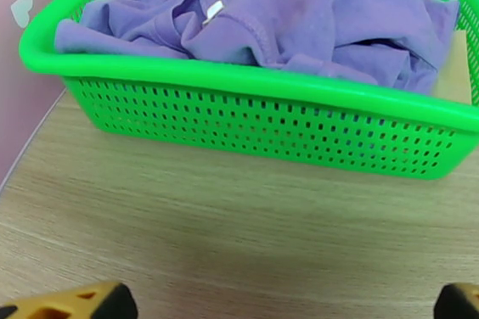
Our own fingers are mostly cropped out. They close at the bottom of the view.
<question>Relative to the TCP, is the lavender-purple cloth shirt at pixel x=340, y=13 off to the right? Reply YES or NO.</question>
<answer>YES</answer>
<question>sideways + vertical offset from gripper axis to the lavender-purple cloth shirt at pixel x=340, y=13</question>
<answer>right: 3.4 cm, then up: 5.3 cm</answer>
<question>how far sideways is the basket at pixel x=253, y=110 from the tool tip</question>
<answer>left: 1.7 cm</answer>
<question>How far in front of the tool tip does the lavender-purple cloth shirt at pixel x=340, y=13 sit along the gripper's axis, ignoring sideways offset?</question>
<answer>~15.7 cm</answer>
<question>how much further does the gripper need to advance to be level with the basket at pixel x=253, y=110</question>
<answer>~12.3 cm</answer>
